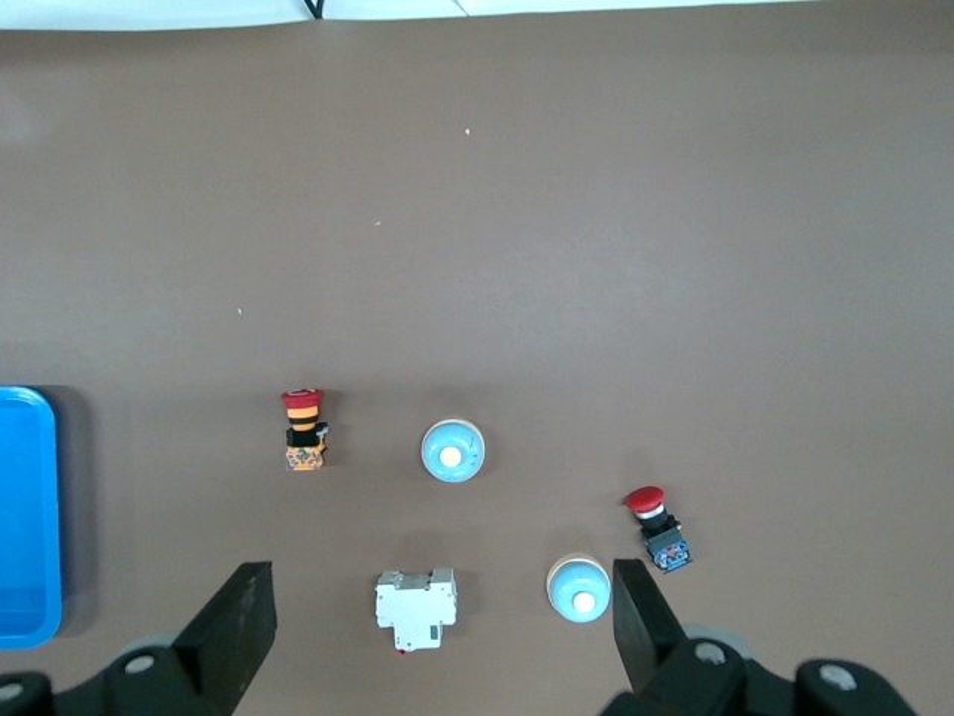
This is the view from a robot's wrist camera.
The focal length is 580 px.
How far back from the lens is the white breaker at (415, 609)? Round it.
56 cm.

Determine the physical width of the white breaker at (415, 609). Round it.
8 cm.

